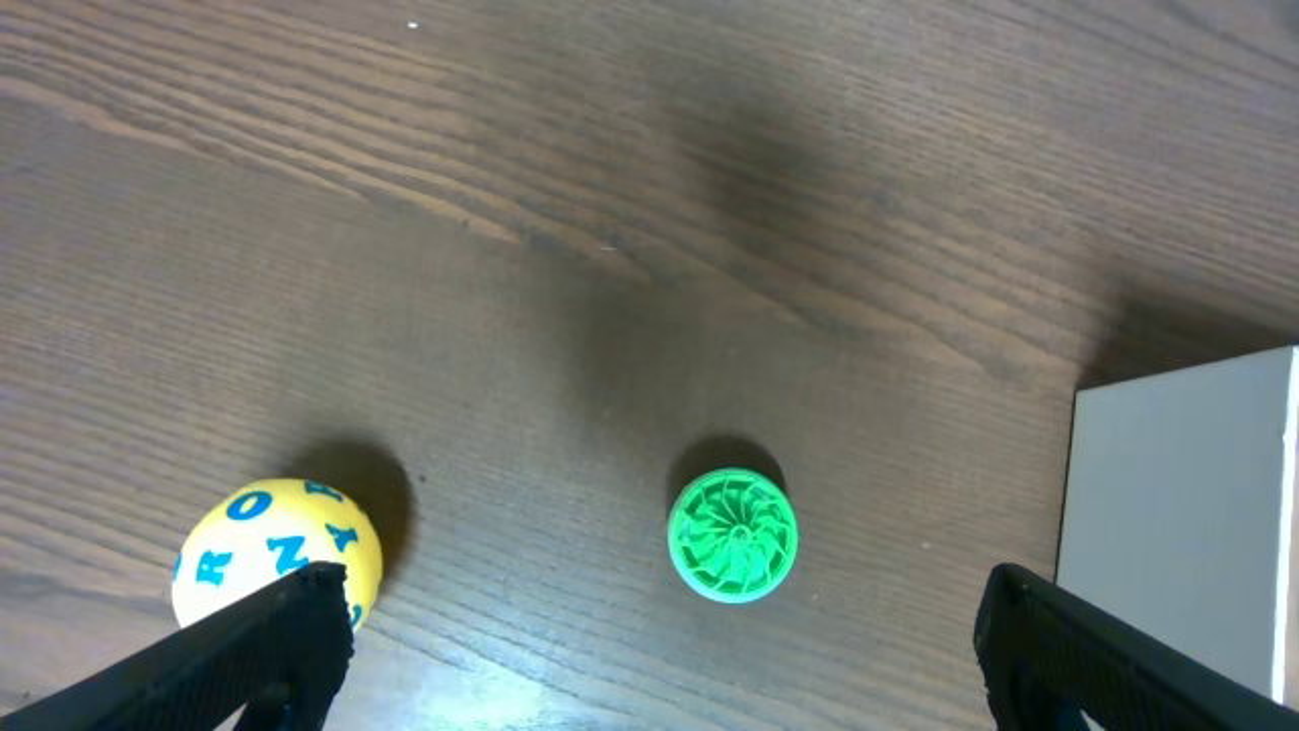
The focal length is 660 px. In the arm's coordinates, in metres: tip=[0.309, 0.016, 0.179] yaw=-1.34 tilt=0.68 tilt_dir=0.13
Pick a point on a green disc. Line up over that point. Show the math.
Green disc: pixel (733, 526)
Going straight down, the gripper lands at: (614, 541)
Error right in the picture ≈ 0.046 m
Error up in the picture ≈ 0.008 m
Picture right, in the arm's axes = (cos(yaw), sin(yaw)) = (cos(-1.34), sin(-1.34)) = (0.229, -0.973)
Picture up, in the arm's axes = (-sin(yaw), cos(yaw)) = (0.973, 0.229)
Move = error right × picture right + error up × picture up = 0.046 × (0.229, -0.973) + 0.008 × (0.973, 0.229) = (0.018, -0.043) m
Goal = tip + move = (0.309, 0.016) + (0.018, -0.043) = (0.327, -0.027) m
Distance to move = √(0.018² + (-0.043)²) = 0.047 m
Lined up before the move (within 0.02 m)? 0.047 ≥ 0.02, so no
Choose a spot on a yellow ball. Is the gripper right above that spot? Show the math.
Yellow ball: pixel (287, 524)
Going straight down, the gripper lands at: (614, 541)
Error right in the picture ≈ -0.111 m
Error up in the picture ≈ 0.007 m
Picture right, in the arm's axes = (cos(yaw), sin(yaw)) = (cos(-1.34), sin(-1.34)) = (0.229, -0.973)
Picture up, in the arm's axes = (-sin(yaw), cos(yaw)) = (0.973, 0.229)
Move = error right × picture right + error up × picture up = -0.111 × (0.229, -0.973) + 0.007 × (0.973, 0.229) = (-0.019, 0.110) m
Goal = tip + move = (0.309, 0.016) + (-0.019, 0.110) = (0.290, 0.126) m
Distance to move = √((-0.019)² + 0.110²) = 0.112 m
Lined up (within 0.02 m)? 0.112 ≥ 0.02, so no
